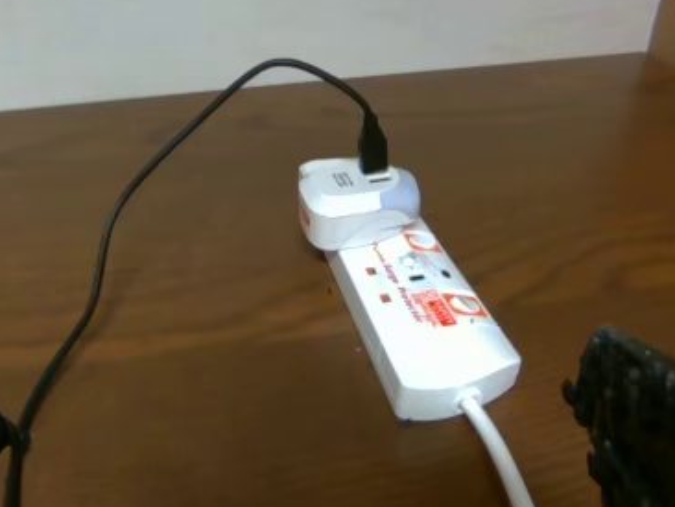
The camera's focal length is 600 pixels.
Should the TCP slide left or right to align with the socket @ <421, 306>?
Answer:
right
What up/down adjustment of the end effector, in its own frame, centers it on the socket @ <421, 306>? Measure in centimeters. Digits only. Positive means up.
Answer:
-11.3
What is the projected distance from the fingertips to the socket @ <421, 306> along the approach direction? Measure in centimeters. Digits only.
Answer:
18.1
